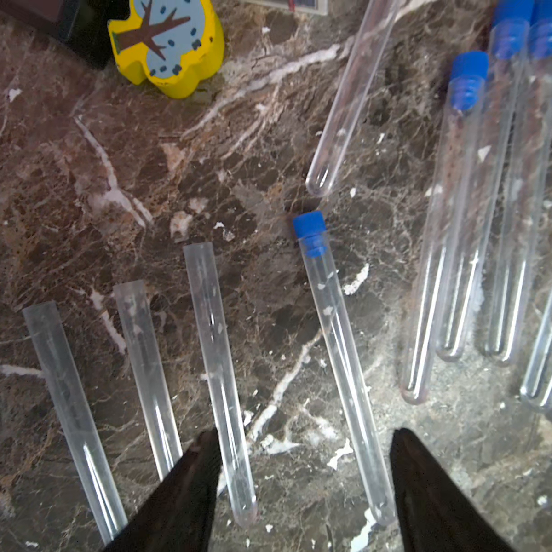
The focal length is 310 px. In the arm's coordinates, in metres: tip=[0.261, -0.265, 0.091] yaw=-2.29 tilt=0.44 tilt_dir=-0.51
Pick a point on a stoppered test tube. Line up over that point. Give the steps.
Stoppered test tube: pixel (336, 343)
Where the gripper would land: (315, 360)
Error right in the picture ~ 0.012 m
Error up in the picture ~ 0.009 m
Picture right, in the arm's axes = (cos(yaw), sin(yaw)) = (cos(-2.29), sin(-2.29)) = (-0.659, -0.752)
Picture up, in the arm's axes = (-sin(yaw), cos(yaw)) = (0.752, -0.659)
Move = error right * picture right + error up * picture up = 0.012 * (-0.659, -0.752) + 0.009 * (0.752, -0.659) = (-0.001, -0.015) m
New position = tip + move = (0.261, -0.265) + (-0.001, -0.015) = (0.260, -0.280) m
Length of the move = sqrt((-0.001)**2 + (-0.015)**2) = 0.015 m
Lined up to begin with (within 0.02 m)? 0.015 < 0.02, so yes
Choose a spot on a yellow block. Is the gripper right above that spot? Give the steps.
Yellow block: pixel (173, 77)
Where the gripper would land: (315, 360)
Error right in the picture ~ -0.069 m
Error up in the picture ~ 0.139 m
Picture right, in the arm's axes = (cos(yaw), sin(yaw)) = (cos(-2.29), sin(-2.29)) = (-0.659, -0.752)
Picture up, in the arm's axes = (-sin(yaw), cos(yaw)) = (0.752, -0.659)
Move = error right * picture right + error up * picture up = -0.069 * (-0.659, -0.752) + 0.139 * (0.752, -0.659) = (0.150, -0.040) m
New position = tip + move = (0.261, -0.265) + (0.150, -0.040) = (0.411, -0.305) m
Length of the move = sqrt(0.150**2 + (-0.040)**2) = 0.155 m
Lined up (within 0.02 m)? 0.155 >= 0.02, so no
